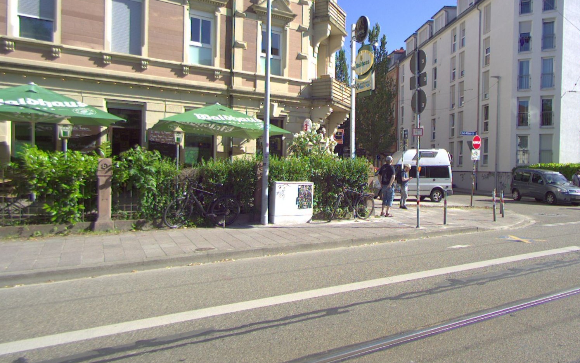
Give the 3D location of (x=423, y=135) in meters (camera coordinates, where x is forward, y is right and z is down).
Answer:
(42.45, 15.24, -5.03)

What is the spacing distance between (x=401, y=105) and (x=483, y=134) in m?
19.6

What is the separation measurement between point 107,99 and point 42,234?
7.08 m

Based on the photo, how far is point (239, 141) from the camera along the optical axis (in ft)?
51.4

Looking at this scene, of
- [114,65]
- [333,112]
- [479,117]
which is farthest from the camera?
[479,117]

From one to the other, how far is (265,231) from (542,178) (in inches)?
696

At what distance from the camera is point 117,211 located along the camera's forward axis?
878 centimetres

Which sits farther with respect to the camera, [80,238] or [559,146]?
[559,146]

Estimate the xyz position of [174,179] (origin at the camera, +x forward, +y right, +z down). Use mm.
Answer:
(9470, -2769, -52)

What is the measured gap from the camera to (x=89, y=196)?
869 cm

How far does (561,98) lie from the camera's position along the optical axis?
1027 inches

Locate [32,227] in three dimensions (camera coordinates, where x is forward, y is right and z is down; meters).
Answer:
(7.88, -4.99, 0.85)

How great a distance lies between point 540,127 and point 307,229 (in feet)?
84.3

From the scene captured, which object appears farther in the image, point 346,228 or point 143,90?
point 143,90

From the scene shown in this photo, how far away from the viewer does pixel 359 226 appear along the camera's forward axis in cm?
911

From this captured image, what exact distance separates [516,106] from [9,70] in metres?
34.2

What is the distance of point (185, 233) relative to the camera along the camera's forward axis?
8.23 m

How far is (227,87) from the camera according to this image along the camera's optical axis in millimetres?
15124

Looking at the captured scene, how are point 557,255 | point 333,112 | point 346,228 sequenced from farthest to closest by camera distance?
point 333,112 > point 346,228 > point 557,255

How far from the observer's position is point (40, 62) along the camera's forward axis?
1269 centimetres

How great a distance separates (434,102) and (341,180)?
108 feet

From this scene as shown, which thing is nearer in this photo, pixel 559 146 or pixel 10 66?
pixel 10 66

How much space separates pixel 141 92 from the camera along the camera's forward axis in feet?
46.2
